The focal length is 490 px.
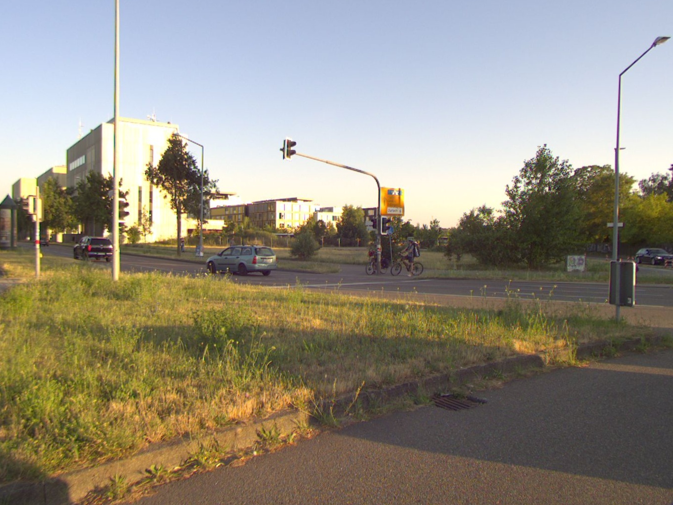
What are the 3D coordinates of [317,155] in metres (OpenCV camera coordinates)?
(-0.94, -4.49, 23.67)

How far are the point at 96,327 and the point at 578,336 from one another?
7.06m

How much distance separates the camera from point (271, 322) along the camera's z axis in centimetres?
806

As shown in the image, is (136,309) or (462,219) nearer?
(136,309)

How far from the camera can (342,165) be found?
24985mm

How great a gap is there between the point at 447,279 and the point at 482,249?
10.3 meters

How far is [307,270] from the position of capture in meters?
29.0

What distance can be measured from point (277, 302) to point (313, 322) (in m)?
2.56

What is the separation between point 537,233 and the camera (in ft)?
104

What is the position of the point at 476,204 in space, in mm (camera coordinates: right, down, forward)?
(9021, -2999, 32659)

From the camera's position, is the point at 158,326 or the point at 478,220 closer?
the point at 158,326

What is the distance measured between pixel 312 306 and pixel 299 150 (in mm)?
14693

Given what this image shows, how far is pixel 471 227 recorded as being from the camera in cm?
3330

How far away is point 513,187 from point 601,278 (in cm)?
978

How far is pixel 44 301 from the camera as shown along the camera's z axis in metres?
9.15

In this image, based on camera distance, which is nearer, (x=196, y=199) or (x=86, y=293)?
(x=86, y=293)

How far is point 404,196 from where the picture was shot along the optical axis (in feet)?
90.7

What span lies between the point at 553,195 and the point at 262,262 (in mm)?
19645

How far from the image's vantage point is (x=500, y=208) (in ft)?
108

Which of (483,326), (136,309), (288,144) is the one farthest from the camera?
(288,144)

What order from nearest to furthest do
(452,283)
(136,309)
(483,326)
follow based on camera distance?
(483,326), (136,309), (452,283)

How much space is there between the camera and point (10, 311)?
26.7ft

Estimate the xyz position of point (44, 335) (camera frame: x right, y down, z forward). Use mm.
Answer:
(-3915, 1077, 6368)
